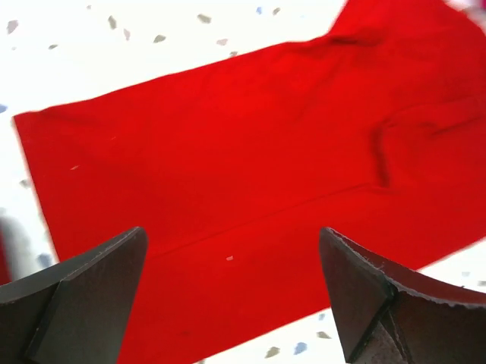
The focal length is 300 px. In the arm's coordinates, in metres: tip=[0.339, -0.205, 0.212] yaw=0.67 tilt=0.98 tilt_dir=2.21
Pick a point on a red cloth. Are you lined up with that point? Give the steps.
Red cloth: at (350, 130)
Spot straight below the gripper: (228, 229)
Error right in the picture ~ 0.149 m
Error up in the picture ~ 0.120 m
Picture right, in the arm's axes = (cos(yaw), sin(yaw)) = (cos(0.67), sin(0.67)) = (0.784, 0.621)
Picture up, in the arm's axes = (-sin(yaw), cos(yaw)) = (-0.621, 0.784)
Move = error right * picture right + error up * picture up = 0.149 * (0.784, 0.621) + 0.120 * (-0.621, 0.784) = (0.042, 0.187) m
New position = tip + move = (0.339, -0.205) + (0.042, 0.187) = (0.381, -0.018) m
Length of the move = sqrt(0.042**2 + 0.187**2) = 0.192 m
Lined up (within 0.02 m)? 0.192 >= 0.02, so no
